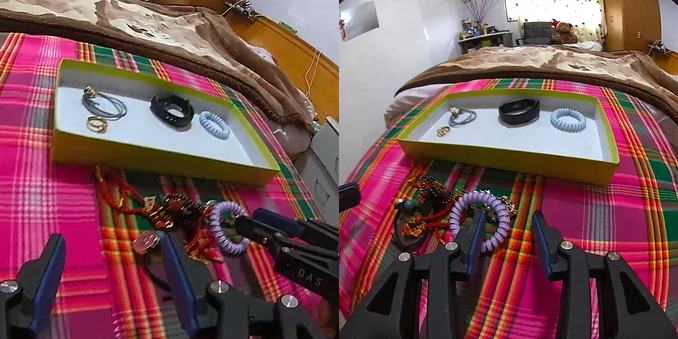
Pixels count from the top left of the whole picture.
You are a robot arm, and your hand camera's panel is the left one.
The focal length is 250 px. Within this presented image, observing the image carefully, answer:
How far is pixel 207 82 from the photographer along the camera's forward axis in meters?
0.51

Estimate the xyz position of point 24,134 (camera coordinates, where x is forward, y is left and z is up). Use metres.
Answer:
(0.193, 0.128, 0.033)

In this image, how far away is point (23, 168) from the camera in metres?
0.17

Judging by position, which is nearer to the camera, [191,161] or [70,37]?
[191,161]

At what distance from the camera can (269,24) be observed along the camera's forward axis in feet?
5.15

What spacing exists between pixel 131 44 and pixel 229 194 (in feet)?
1.51

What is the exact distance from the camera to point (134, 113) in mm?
293

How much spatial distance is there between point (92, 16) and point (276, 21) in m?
1.54

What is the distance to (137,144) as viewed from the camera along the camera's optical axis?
7.85 inches

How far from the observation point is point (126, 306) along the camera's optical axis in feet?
0.46

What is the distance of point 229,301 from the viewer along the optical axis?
0.235 feet

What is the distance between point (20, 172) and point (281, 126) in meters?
0.91

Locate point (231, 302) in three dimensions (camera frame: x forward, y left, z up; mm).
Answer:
(71, -22, -43)

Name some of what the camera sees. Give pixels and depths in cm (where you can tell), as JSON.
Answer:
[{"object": "wooden headboard", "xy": [310, 67], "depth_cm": 130.9}, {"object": "purple coil tie", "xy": [227, 224]}, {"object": "yellow-green tray", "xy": [157, 159], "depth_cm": 22.0}]

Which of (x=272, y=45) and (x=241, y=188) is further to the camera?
(x=272, y=45)

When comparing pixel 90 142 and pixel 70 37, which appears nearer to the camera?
pixel 90 142

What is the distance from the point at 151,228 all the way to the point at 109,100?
171mm

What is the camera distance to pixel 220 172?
0.27 meters
